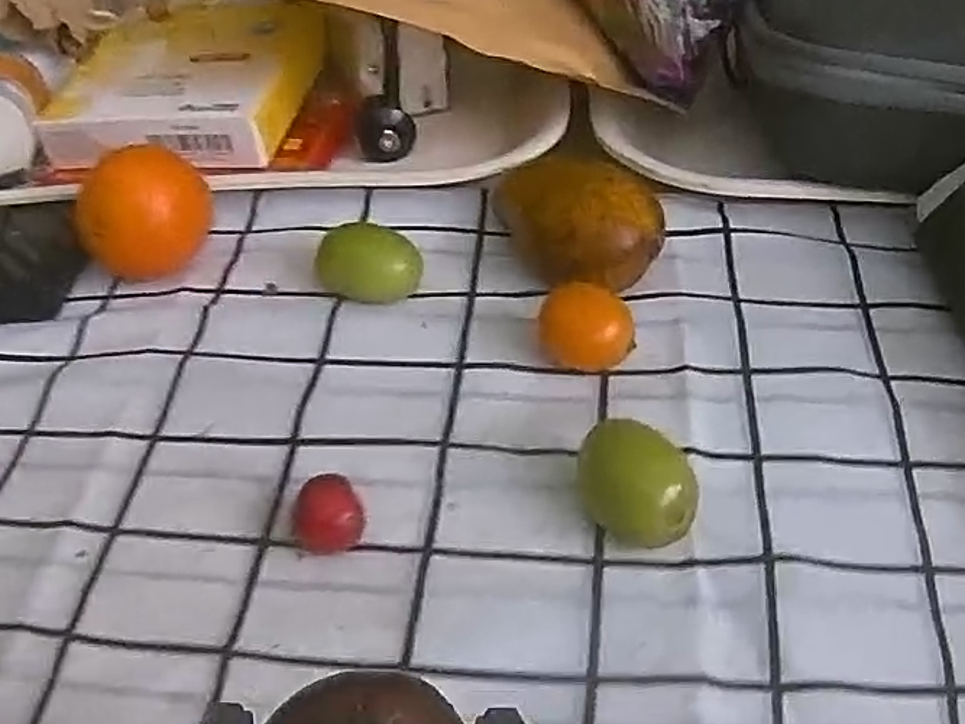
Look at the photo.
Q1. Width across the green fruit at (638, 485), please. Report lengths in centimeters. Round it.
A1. ~4 cm

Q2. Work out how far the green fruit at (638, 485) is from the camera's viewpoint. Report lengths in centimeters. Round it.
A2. ~28 cm

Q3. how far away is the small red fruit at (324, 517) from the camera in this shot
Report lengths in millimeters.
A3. ~291 mm

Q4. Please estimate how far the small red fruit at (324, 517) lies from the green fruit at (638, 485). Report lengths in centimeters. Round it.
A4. ~8 cm

